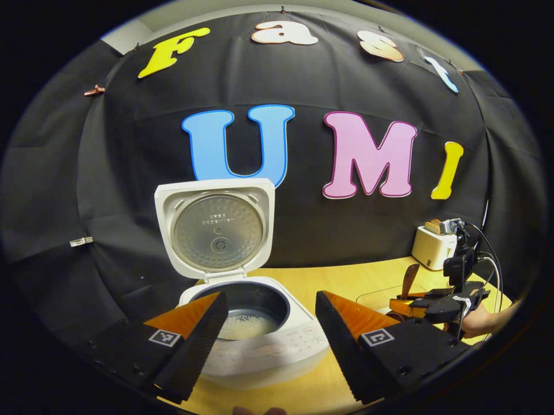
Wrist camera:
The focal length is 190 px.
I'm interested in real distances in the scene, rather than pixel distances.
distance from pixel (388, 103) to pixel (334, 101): 20.6 centimetres
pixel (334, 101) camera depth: 45.0 centimetres
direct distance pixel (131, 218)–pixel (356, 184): 82.6 centimetres
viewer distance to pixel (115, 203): 50.0 centimetres
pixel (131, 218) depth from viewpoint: 55.3 centimetres
